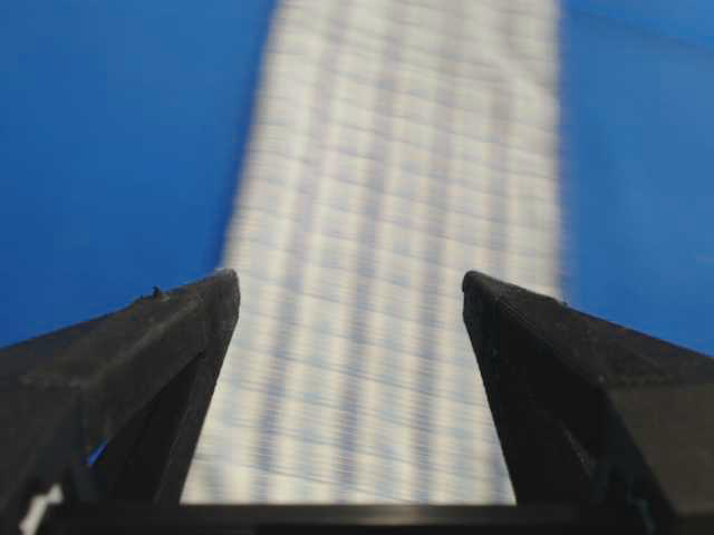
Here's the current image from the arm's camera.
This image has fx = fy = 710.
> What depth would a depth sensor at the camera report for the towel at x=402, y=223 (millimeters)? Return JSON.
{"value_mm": 284}
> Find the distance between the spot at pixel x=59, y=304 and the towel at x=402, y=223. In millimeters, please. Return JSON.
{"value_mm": 131}
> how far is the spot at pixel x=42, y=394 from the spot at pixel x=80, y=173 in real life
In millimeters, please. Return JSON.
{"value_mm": 194}
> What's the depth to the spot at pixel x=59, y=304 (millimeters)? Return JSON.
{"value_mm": 244}
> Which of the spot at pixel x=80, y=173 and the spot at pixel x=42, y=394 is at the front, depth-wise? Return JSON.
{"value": "spot at pixel x=42, y=394"}
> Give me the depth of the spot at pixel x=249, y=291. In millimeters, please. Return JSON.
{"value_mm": 260}
